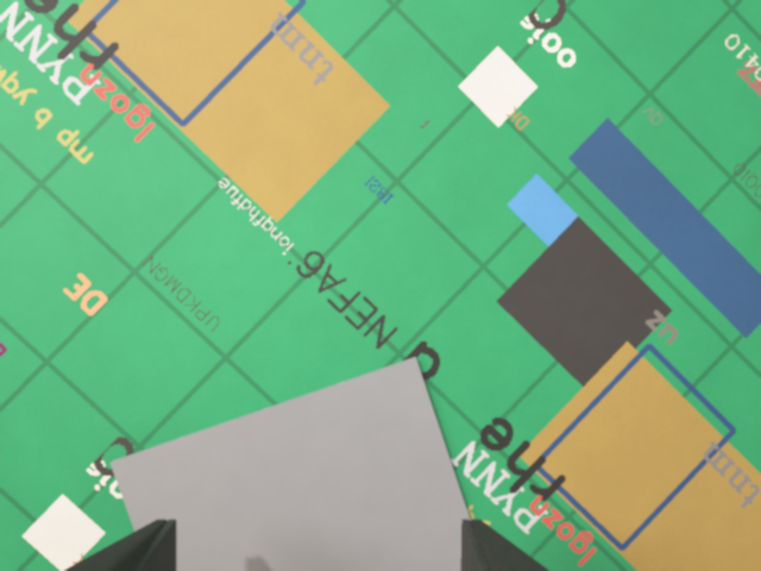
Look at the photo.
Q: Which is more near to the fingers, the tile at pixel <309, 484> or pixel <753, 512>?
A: the tile at pixel <309, 484>
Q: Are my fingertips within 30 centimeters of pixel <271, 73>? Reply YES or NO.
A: YES
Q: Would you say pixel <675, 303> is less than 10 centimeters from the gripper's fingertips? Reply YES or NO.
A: NO
